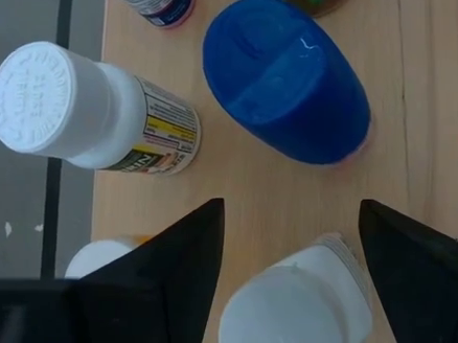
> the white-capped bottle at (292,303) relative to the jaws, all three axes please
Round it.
0 centimeters to the left, 2 centimeters down, 2 centimeters back.
